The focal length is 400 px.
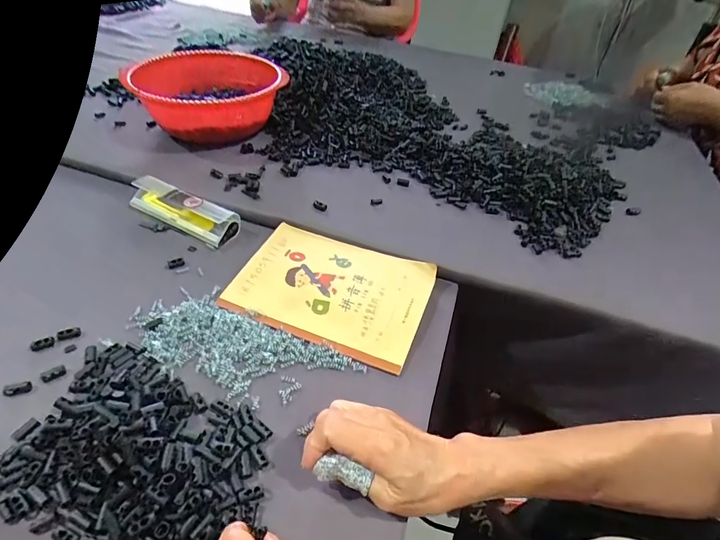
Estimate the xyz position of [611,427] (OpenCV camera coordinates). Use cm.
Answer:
(20.6, 12.9, 32.5)

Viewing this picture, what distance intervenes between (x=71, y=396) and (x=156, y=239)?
222 mm

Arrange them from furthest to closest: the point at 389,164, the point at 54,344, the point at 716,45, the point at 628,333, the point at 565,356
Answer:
1. the point at 716,45
2. the point at 389,164
3. the point at 565,356
4. the point at 628,333
5. the point at 54,344

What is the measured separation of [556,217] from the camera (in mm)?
552

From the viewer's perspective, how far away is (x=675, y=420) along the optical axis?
0.32m

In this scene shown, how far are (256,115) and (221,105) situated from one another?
0.10 metres

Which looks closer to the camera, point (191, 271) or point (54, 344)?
point (54, 344)

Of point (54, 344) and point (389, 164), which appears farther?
point (389, 164)

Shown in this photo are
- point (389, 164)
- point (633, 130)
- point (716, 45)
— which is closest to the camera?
point (389, 164)

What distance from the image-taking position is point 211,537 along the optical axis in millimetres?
271

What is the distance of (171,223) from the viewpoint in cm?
51.5

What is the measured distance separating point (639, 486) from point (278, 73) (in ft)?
2.37

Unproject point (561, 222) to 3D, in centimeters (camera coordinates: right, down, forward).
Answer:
(27.9, -6.6, 55.1)

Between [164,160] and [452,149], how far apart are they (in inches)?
17.85

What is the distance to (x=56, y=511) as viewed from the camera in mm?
284

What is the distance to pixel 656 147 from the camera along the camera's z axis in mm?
807

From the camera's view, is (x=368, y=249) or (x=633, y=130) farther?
(x=633, y=130)

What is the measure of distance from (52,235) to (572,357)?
697mm

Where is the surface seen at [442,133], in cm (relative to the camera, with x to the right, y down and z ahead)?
(15.8, -26.0, 75.7)

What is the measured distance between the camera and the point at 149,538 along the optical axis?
27.1cm

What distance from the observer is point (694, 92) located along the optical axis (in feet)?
2.61

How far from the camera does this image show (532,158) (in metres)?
0.59

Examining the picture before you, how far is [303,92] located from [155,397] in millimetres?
561
